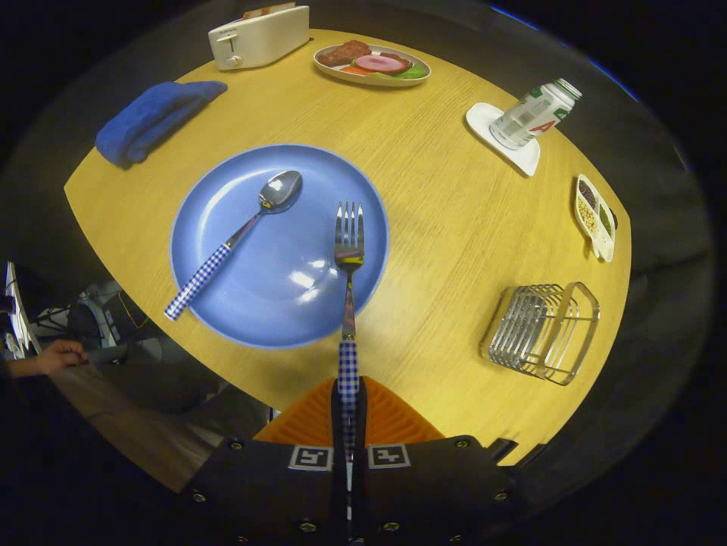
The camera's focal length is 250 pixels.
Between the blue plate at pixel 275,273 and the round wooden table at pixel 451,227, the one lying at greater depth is the round wooden table.
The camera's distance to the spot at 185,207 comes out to 7.6 in.
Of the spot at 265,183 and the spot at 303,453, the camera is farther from the spot at 265,183.
